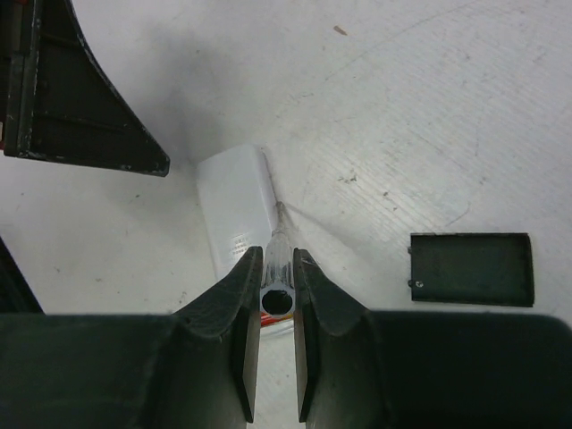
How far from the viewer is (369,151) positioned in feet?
0.769

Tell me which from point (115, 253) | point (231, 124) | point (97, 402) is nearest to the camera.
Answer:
point (97, 402)

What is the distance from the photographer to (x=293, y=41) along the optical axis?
0.881 feet

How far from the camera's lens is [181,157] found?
288 mm

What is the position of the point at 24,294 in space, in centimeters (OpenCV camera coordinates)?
(-24.5, 7.7, 32.8)

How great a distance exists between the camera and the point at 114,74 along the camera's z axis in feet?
1.089

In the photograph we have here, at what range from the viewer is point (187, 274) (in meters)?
0.269

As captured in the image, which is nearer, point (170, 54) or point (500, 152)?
point (500, 152)

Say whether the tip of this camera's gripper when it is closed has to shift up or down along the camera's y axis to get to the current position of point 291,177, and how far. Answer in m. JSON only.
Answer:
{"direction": "up", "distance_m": 0.044}

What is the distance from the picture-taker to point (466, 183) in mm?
210

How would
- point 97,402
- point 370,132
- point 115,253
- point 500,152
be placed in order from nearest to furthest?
point 97,402 < point 500,152 < point 370,132 < point 115,253

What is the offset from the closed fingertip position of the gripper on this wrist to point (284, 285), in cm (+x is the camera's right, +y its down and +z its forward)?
(0.3, 0.5, -3.2)

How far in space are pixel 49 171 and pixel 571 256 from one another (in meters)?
0.421

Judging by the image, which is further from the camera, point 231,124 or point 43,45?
point 231,124

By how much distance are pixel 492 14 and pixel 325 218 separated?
16.7cm

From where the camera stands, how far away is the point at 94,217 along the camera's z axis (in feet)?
1.025

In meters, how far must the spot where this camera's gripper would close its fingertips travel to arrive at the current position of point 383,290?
0.098

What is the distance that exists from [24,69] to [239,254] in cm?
16.1

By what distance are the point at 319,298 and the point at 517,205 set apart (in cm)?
16.7

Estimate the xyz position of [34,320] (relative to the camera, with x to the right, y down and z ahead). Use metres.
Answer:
(-0.024, 0.010, 0.034)

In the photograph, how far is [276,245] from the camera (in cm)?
15.2

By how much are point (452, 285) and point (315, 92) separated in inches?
6.25

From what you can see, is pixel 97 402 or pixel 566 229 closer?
pixel 97 402

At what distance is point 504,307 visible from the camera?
0.631ft

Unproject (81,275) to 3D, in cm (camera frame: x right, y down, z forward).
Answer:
(-17.8, 5.5, 30.7)

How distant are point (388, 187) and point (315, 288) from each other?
0.146 metres

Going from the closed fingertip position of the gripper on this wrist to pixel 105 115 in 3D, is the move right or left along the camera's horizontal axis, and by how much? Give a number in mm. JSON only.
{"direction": "left", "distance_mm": 100}
